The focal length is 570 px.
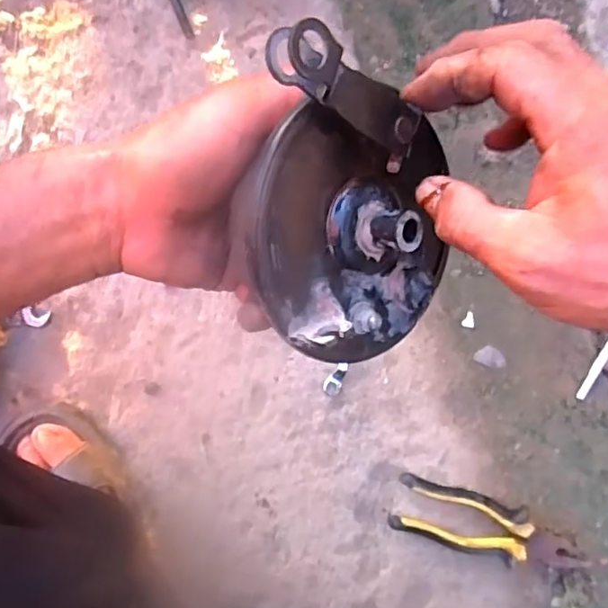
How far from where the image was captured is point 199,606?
54.5cm

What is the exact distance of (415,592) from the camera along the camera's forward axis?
571mm

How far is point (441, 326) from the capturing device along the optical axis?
57.7cm

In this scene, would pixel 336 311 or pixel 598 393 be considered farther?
pixel 598 393

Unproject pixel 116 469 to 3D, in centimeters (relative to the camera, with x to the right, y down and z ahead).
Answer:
(-17.8, 15.6, 54.1)

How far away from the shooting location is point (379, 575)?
57.1 cm

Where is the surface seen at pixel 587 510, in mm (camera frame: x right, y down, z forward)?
(283, 206, 573)

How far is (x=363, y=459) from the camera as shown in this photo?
57.0cm

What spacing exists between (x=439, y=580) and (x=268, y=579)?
0.169 metres

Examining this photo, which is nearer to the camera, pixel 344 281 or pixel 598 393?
pixel 344 281

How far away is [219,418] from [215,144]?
37.7 centimetres

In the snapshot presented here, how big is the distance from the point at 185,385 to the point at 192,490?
10.3 centimetres

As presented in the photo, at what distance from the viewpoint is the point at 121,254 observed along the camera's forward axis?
10.37 inches

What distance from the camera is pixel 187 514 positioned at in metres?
0.556

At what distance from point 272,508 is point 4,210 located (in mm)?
413

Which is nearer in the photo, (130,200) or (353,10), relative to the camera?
(130,200)

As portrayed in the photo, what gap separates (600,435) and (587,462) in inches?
1.18

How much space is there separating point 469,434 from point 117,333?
367mm

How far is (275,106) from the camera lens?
236mm

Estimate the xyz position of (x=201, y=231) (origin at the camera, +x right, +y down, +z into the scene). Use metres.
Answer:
(-0.049, -0.035, 0.272)

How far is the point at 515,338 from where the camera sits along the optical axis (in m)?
0.582
